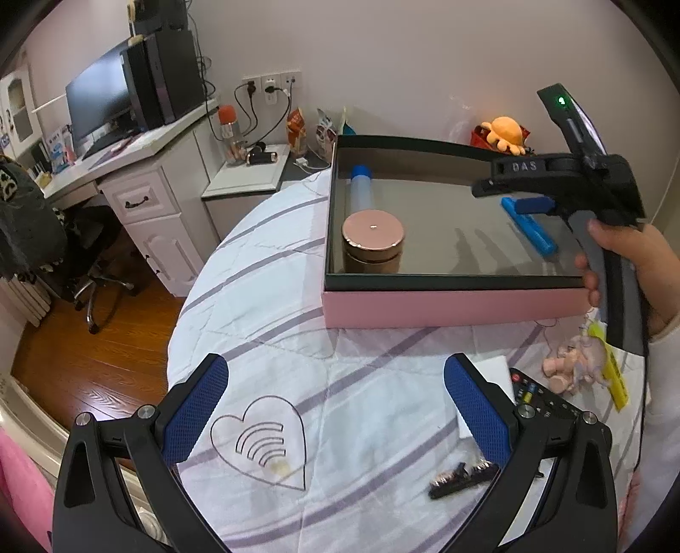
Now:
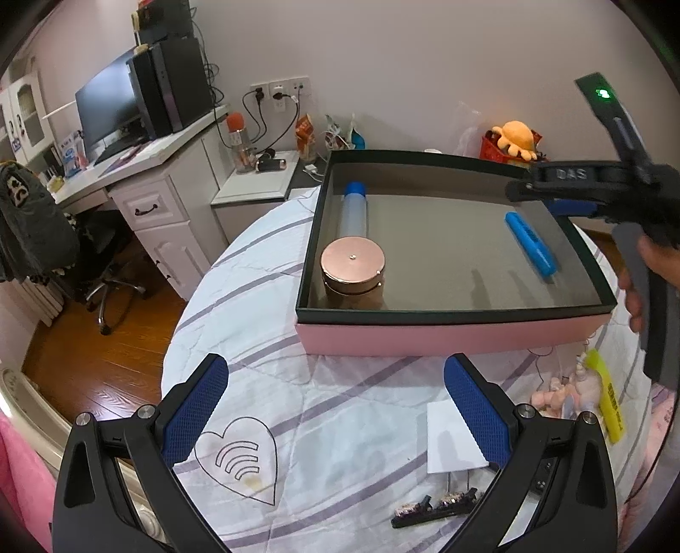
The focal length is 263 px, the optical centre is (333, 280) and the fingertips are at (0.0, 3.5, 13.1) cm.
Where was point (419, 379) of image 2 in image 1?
[441, 347]
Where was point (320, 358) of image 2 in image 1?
[341, 332]
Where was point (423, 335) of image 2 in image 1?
[443, 302]
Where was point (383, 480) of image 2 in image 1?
[417, 450]
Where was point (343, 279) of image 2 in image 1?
[367, 246]
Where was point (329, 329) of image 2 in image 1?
[355, 296]
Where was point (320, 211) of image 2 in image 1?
[333, 188]
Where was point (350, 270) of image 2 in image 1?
[373, 238]
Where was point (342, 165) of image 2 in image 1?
[348, 149]
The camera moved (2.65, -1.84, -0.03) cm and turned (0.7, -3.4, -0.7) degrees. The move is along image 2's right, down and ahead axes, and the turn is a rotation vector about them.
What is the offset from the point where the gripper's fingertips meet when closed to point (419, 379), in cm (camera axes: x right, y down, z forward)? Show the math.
In image 1: (441, 347)
Lens distortion: small
With the camera's turn undone = (441, 347) rotated by (-0.7, 3.4, 0.7) degrees = (459, 354)
Shift in x = 459 - 419 = 40 px
Pixels from centre = 459 - 333 = 126 px
Depth = (focal length * move right - pixels from centre * move ahead) / shift = (263 * 2.65 - 126 * (-0.03)) / 40 = (696.95 - (-3.78)) / 40 = 700.73 / 40 = 17.5 cm
Right of the camera ≈ 6.3 cm
Down from the camera ≈ 7.3 cm
From the fingertips = (right, down, depth) - fingertips = (6.3, 7.3, 17.5) - (0.0, 3.5, 13.1) = (6.3, 3.8, 4.4) cm
Between the fingers? no
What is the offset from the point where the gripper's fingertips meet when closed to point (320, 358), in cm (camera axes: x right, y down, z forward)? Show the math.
In image 1: (341, 332)
Lens distortion: small
With the camera's turn undone = (341, 332) rotated by (-0.7, 3.4, 0.7) degrees = (356, 336)
Shift in x = 356 - 320 = 36 px
Pixels from centre = 356 - 333 = 23 px
Depth = (focal length * move right - pixels from centre * move ahead) / shift = (263 * 2.65 - 23 * (-0.03)) / 36 = (696.95 - (-0.69)) / 36 = 697.64 / 36 = 19.4 cm
Right of the camera ≈ -1.0 cm
Down from the camera ≈ 6.0 cm
From the fingertips = (right, down, depth) - fingertips = (-1.0, 6.0, 19.4) - (0.0, 3.5, 13.1) = (-1.0, 2.5, 6.3) cm
Between the fingers? no
